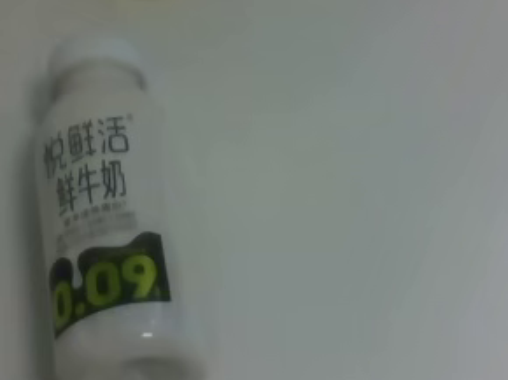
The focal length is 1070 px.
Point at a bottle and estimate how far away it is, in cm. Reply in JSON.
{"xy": [125, 352], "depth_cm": 35.3}
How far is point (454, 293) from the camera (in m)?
0.419
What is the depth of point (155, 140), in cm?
40.1
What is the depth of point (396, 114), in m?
0.466
